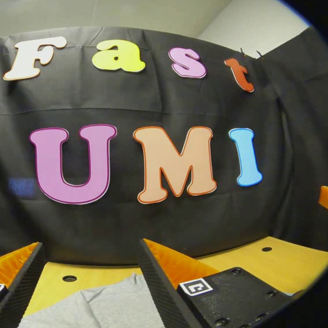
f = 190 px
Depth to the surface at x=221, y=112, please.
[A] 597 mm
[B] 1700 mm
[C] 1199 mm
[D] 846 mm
[D] 846 mm
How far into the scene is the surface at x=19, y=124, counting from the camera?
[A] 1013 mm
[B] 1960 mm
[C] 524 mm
[C] 524 mm
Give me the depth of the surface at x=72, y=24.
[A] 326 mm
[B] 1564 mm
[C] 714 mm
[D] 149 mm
[C] 714 mm
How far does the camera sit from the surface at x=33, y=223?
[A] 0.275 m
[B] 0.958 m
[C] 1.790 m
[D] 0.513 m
[D] 0.513 m
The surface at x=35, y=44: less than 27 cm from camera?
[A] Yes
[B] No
[B] No
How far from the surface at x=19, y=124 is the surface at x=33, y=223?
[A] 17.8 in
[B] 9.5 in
[A] 17.8 in
